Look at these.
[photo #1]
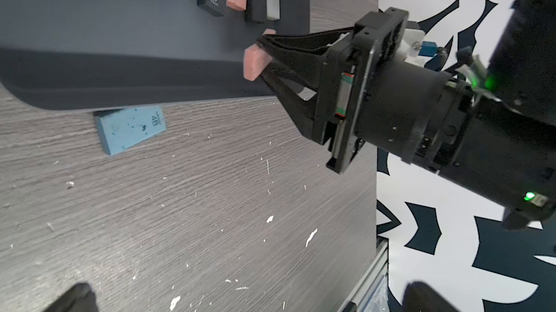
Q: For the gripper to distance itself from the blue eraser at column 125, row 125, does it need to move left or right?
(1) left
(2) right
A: 2
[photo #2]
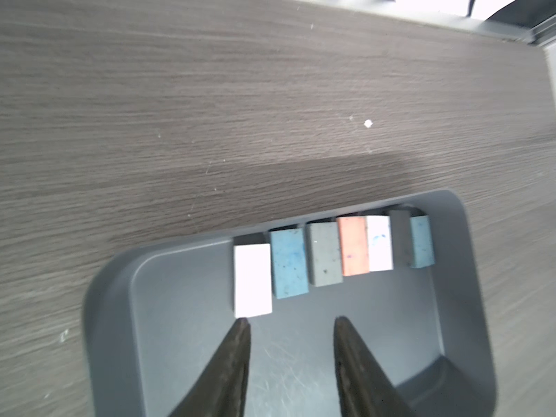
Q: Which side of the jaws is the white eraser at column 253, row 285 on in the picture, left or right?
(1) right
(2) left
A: 2
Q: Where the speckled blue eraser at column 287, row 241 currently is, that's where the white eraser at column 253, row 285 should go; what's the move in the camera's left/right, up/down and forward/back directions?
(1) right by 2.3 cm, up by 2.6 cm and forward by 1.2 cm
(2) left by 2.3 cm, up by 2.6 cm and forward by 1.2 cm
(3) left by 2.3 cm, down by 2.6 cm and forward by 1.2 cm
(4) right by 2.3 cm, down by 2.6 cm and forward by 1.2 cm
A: 1
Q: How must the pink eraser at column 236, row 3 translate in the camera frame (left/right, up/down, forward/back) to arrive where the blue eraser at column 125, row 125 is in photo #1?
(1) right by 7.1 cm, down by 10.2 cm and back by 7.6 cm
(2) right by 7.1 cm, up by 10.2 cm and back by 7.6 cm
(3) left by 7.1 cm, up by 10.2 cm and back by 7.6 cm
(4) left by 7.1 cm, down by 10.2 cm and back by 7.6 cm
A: 4
